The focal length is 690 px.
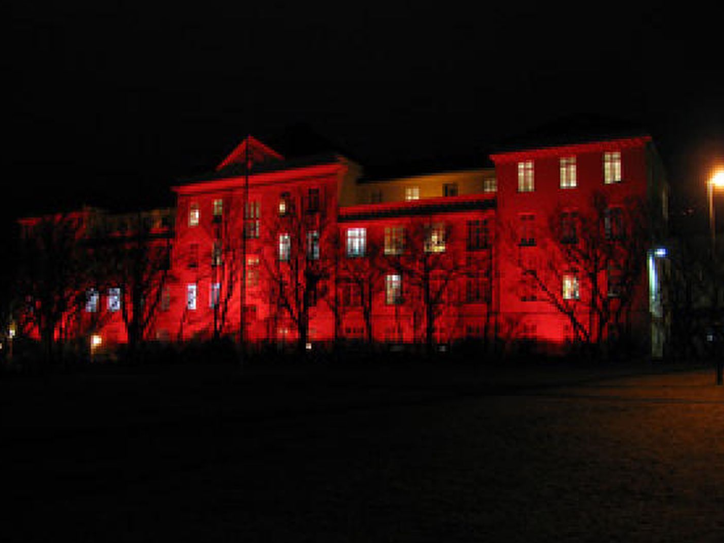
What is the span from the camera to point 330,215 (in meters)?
53.5

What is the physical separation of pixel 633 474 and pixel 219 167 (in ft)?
179

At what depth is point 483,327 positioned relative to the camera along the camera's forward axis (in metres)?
47.0

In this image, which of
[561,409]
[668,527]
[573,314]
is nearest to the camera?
[668,527]

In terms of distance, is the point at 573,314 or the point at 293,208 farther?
the point at 293,208

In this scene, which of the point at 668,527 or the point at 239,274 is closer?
the point at 668,527

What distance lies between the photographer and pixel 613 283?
4367 cm

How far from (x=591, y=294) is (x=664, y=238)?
260 inches

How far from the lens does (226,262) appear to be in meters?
54.5

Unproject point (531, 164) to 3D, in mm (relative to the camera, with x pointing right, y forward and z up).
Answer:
(11566, 47530, 7343)

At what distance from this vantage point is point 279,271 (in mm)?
51697

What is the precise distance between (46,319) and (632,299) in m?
34.9

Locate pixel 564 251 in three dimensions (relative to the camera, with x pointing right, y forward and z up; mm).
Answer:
(12768, 43871, 1290)

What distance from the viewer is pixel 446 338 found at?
1893 inches

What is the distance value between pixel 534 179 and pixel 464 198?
506 centimetres

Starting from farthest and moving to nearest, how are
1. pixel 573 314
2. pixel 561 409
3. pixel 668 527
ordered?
pixel 573 314
pixel 561 409
pixel 668 527

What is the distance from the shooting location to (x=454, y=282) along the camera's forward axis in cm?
4833

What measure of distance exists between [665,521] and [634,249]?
37558mm

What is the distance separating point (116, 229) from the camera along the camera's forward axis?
59997 millimetres

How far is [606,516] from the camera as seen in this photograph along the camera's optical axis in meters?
6.72

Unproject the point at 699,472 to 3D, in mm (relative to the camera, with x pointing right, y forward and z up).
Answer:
(4264, 8812, -2534)

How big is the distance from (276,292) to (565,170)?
74.1ft

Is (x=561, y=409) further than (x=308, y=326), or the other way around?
(x=308, y=326)
